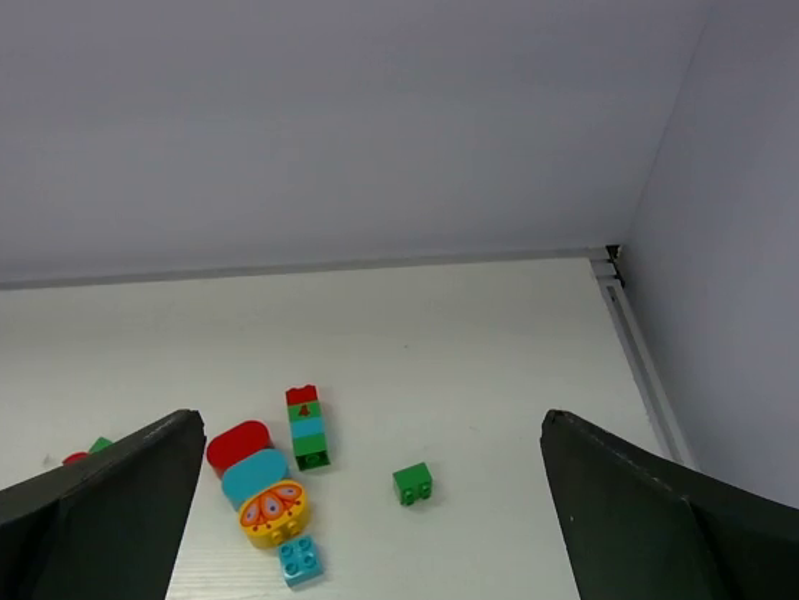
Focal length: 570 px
Smaller in real life: the small teal brick located at <302, 567> or the yellow lego located at <276, 514>?
A) the small teal brick
B) the yellow lego
A) the small teal brick
what sideways direction should the yellow lego located at <276, 514> move in to be centred in the image horizontally?
A) right
B) left
A) right
The green brick located at <413, 481> is the target. Which way does the yellow lego located at <276, 514> have to move in the image to reach it, right or left?
A) right
B) left
A) right
Given the location of the small teal brick located at <302, 567>, what camera-frame translation (left/right, up/down, forward/back) would bring the green brick located at <413, 481> to it?
A) left: 0.095 m; down: 0.065 m; back: 0.032 m
B) right: 0.095 m; down: 0.065 m; back: 0.032 m
C) left: 0.095 m; up: 0.065 m; back: 0.032 m
D) right: 0.095 m; up: 0.065 m; back: 0.032 m
A) left: 0.095 m; down: 0.065 m; back: 0.032 m
